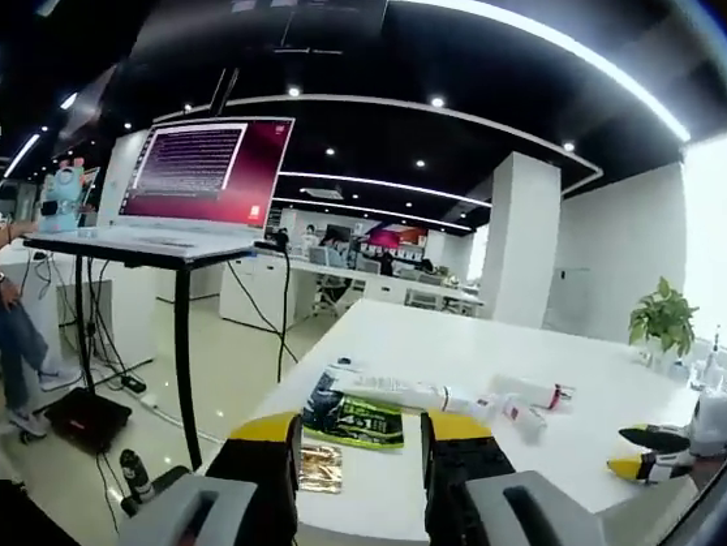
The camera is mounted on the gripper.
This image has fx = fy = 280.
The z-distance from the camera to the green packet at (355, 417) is 29 centimeters.
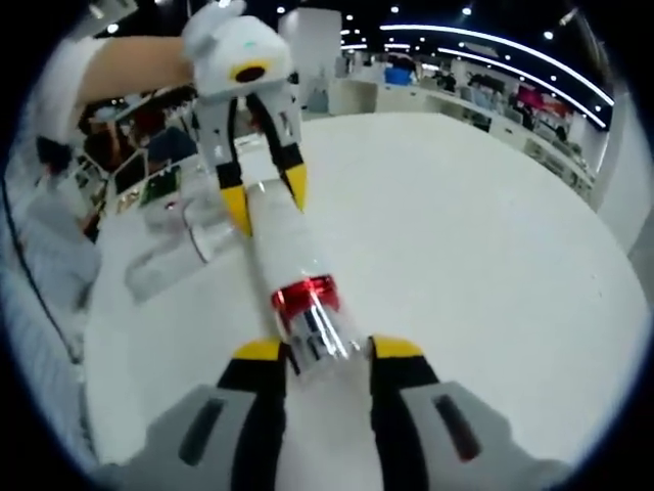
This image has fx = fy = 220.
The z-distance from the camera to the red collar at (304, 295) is 11 centimeters.
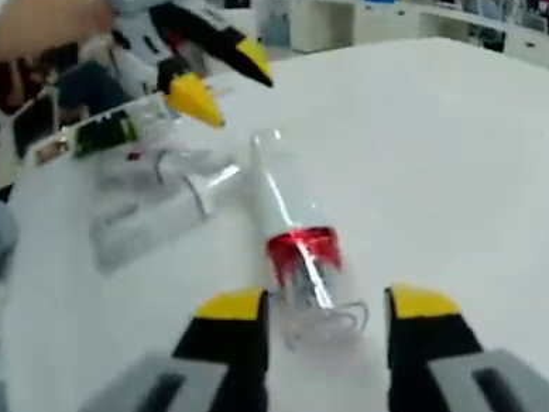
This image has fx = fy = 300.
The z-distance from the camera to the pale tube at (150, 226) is 19 centimeters.
